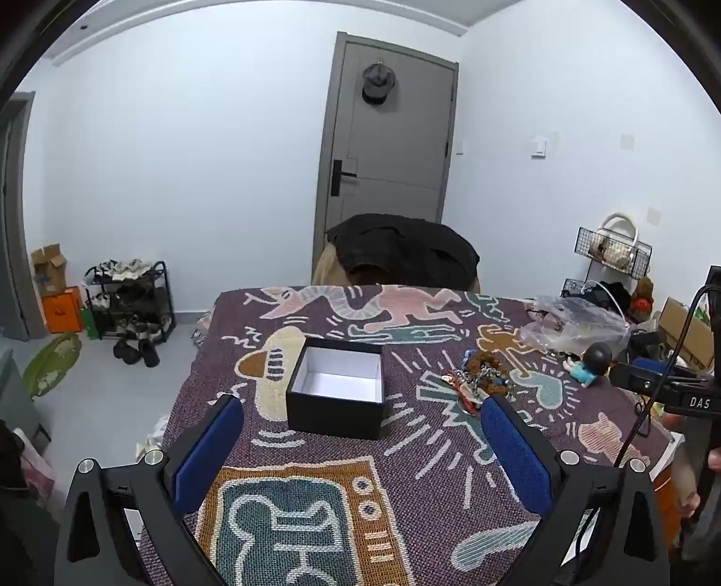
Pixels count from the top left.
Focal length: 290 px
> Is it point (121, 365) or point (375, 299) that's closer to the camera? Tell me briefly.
Point (375, 299) is closest.
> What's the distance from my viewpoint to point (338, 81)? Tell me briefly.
Estimated at 141 centimeters.
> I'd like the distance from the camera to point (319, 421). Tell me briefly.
About 28 centimeters from the camera.
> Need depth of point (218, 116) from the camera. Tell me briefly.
That's 133 centimeters.
